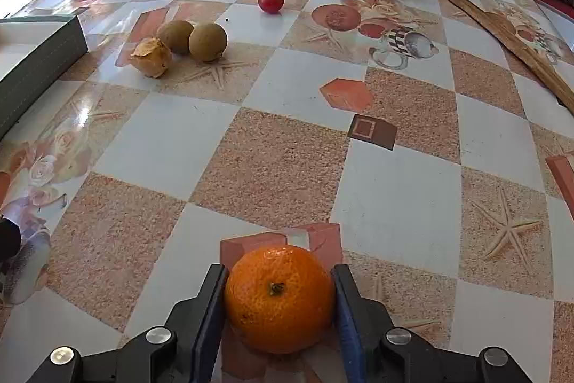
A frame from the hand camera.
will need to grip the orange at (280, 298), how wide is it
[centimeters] 3.4cm
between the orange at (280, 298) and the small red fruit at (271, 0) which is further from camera the small red fruit
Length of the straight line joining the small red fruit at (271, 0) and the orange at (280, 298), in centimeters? 23.4cm
